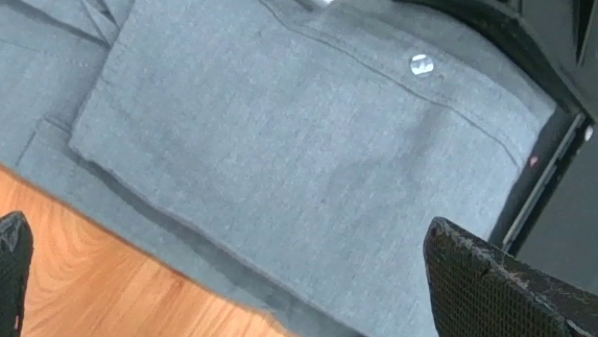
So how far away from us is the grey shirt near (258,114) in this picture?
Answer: From the viewpoint of this photo, the grey shirt near (258,114) is 34.1 cm away.
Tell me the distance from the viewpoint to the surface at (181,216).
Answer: In camera coordinates, the surface at (181,216) has a depth of 32.4 cm.
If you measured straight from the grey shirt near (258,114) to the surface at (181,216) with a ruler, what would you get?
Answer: From the grey shirt near (258,114) to the surface at (181,216) it is 6.4 cm.
